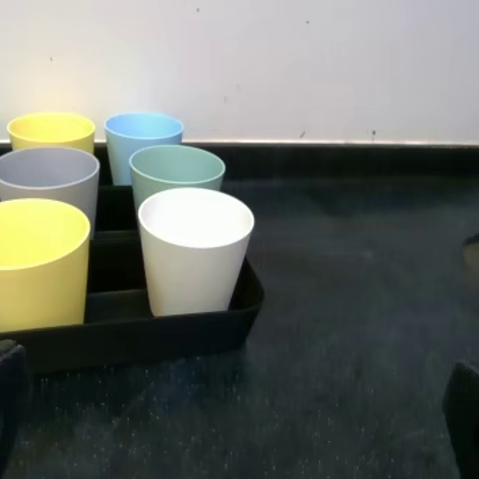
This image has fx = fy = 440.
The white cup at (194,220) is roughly 64 mm across.
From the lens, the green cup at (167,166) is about 390 mm away.
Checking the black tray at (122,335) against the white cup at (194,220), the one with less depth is the black tray.
